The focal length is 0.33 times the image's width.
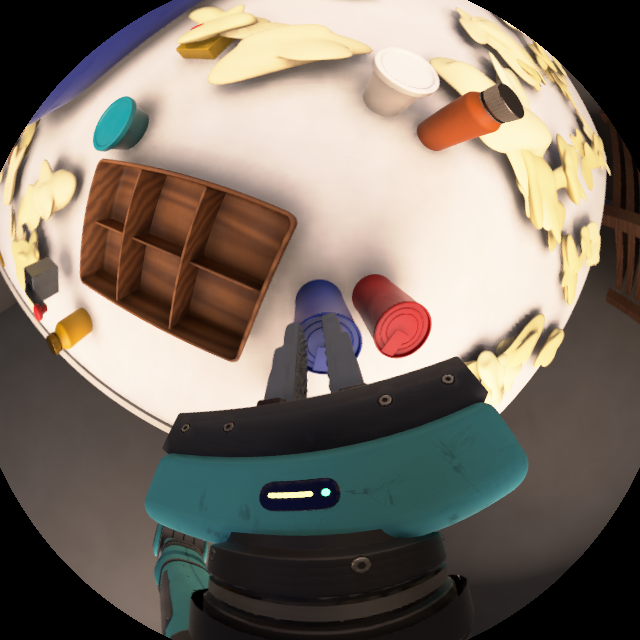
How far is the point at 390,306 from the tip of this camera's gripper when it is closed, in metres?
0.062

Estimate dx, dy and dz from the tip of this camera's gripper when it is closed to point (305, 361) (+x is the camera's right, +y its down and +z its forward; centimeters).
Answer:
(-0.5, 1.9, -2.1)

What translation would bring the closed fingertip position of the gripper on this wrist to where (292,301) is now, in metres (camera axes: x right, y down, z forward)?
(-0.028, -0.028, 0.091)

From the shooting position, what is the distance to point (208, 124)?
0.141 m

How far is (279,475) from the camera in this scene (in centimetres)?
4.1

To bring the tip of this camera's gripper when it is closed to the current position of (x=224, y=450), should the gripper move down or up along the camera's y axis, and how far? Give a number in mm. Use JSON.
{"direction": "down", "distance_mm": 32}

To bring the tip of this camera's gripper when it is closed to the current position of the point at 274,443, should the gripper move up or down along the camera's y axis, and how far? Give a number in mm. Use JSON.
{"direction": "down", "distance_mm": 27}

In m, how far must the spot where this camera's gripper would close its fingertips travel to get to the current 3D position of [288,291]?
0.099

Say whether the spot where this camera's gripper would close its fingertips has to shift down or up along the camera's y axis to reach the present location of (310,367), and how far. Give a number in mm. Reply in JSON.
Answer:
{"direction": "down", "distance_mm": 32}

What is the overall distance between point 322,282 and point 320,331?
0.082 m

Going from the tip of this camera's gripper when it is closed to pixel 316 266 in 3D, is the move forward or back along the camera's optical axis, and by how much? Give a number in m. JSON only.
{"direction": "forward", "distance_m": 0.075}

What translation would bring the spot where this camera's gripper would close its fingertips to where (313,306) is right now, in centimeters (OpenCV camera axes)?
(-0.1, -1.8, 1.5)

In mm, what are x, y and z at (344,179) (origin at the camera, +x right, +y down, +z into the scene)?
(26, -146, 187)

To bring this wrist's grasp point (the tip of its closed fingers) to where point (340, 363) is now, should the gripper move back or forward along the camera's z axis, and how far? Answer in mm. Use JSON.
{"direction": "back", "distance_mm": 57}

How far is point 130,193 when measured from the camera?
0.156 meters

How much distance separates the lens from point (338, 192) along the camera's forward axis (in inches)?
7.60

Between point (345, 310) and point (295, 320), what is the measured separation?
0.042 metres

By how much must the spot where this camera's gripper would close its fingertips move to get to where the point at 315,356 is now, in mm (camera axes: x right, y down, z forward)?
(1, 22, 14)

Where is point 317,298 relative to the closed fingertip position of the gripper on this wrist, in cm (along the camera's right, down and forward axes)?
(0.2, -2.5, 2.8)

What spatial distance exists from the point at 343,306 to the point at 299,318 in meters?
0.039
